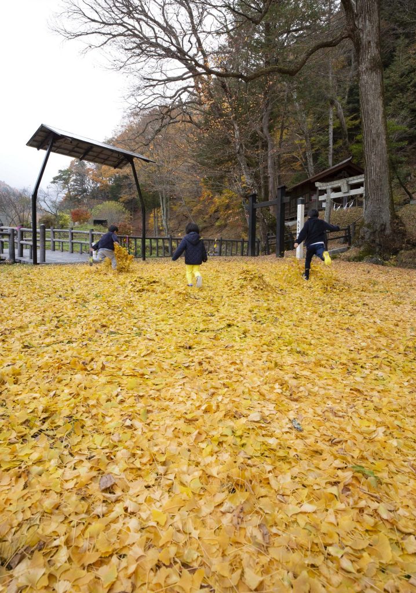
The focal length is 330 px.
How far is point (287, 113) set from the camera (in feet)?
65.3

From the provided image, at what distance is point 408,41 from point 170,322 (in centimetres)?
2549

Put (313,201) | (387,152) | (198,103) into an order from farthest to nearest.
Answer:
(313,201) → (198,103) → (387,152)

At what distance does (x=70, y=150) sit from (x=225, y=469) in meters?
12.3

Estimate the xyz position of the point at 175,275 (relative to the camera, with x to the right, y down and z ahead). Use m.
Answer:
(-0.91, -0.59, 9.05)

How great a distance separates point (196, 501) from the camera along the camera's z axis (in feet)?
5.74

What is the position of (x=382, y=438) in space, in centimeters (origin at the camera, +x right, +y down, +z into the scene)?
(122, 99, 227)

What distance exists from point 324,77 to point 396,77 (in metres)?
4.32

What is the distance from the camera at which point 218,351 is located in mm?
3807

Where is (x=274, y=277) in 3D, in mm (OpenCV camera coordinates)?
(1715, -502, 8438)

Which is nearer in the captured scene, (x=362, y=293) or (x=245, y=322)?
(x=245, y=322)

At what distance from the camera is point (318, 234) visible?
7.35m

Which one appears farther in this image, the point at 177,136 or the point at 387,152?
the point at 177,136

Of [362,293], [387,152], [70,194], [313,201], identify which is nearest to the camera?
[362,293]

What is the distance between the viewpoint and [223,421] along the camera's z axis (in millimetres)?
2445

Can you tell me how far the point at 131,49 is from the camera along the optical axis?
12.6 m

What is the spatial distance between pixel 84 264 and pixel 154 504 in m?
10.7

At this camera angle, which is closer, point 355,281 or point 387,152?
point 355,281

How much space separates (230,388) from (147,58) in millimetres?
14565

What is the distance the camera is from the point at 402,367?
11.2ft

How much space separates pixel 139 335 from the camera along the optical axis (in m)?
4.29

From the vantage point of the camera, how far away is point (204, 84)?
15.2 metres

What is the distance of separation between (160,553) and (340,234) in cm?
2098
